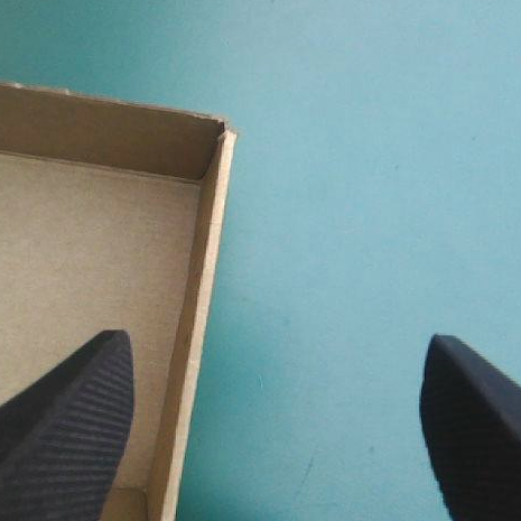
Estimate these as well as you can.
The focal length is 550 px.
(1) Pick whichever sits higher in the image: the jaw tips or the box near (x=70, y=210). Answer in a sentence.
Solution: The box near (x=70, y=210) is higher in the image.
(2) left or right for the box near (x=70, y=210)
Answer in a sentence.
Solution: In the photo, the box near (x=70, y=210) is found to the left of the gripper.
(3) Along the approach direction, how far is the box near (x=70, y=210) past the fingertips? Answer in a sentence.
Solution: Moving straight along its axis, the tool tip reaches the level of the box near (x=70, y=210) after 0.192 meters.
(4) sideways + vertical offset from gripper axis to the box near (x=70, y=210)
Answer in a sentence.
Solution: The in-plane displacement from the gripper axis to the box near (x=70, y=210) amounts to 0.116 meters left and 0.029 meters down.
